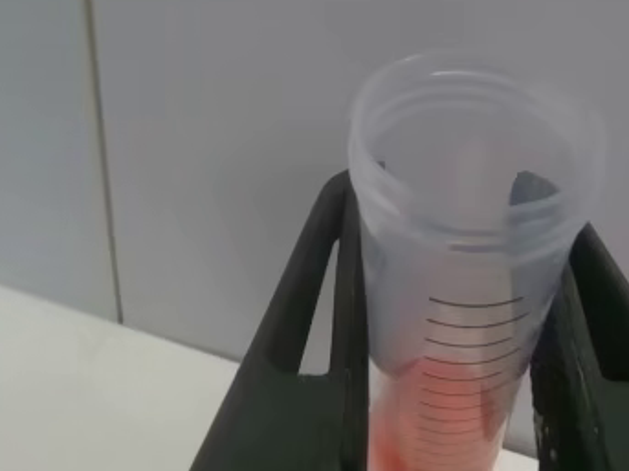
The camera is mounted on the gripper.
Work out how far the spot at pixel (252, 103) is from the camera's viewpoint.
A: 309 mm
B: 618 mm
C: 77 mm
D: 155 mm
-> A
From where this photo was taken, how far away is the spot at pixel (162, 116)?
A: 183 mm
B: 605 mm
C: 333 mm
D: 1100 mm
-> C
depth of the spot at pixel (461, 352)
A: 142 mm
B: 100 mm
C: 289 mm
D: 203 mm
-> B
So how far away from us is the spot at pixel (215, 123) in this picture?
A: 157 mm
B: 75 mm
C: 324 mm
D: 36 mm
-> C
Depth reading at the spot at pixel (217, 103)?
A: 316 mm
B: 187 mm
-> A
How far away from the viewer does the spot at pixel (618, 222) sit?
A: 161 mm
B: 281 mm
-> B
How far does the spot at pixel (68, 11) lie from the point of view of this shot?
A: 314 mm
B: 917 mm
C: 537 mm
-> A
